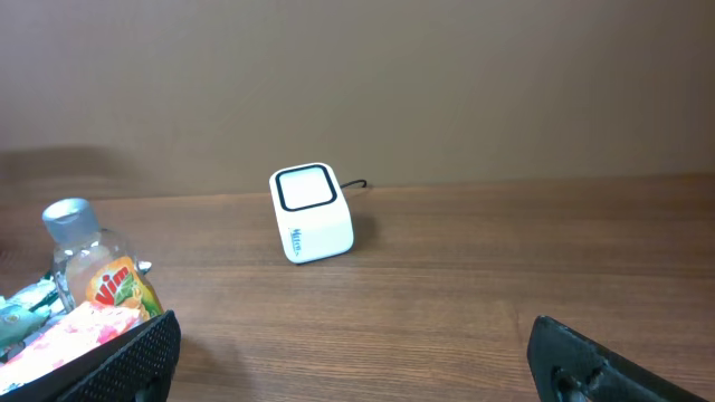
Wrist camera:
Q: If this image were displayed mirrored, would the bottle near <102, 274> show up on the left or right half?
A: Right.
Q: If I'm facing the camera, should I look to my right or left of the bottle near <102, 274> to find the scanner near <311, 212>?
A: Left.
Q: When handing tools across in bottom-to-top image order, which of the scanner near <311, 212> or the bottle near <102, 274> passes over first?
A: The bottle.
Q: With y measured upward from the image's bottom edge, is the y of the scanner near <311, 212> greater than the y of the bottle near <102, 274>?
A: Yes.
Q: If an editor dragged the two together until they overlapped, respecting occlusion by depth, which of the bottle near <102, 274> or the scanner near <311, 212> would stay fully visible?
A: The bottle.
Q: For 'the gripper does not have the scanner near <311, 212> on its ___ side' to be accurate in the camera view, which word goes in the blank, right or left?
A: Right.
